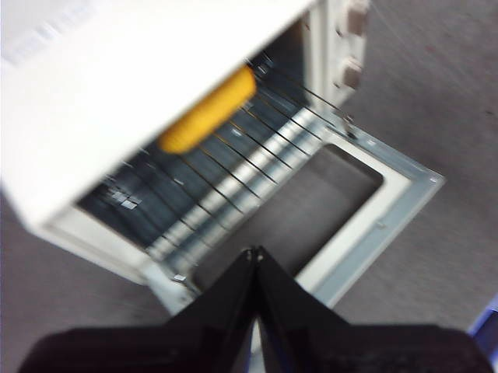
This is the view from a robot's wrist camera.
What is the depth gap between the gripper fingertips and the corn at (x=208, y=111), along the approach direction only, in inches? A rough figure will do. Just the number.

10

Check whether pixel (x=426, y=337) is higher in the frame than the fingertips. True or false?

false

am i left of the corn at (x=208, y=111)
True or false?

false

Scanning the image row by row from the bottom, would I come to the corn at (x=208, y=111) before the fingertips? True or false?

false

